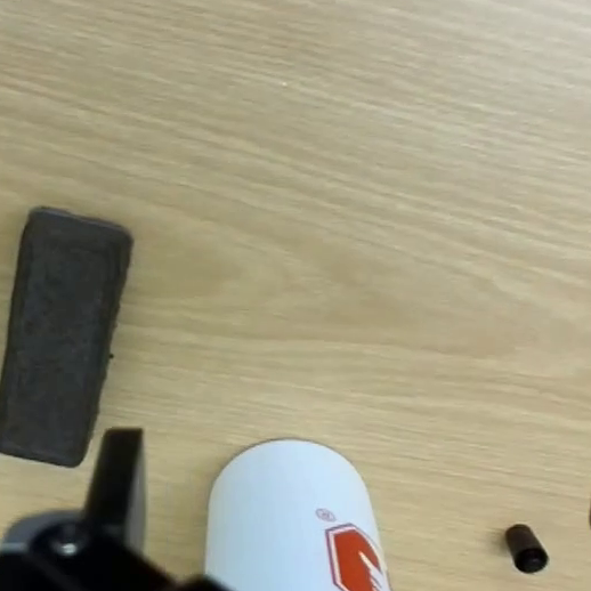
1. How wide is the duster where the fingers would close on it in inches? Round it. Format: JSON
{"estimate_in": 2}
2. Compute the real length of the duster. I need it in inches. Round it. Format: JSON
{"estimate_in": 5}
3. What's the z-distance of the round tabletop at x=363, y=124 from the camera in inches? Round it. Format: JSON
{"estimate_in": 15}
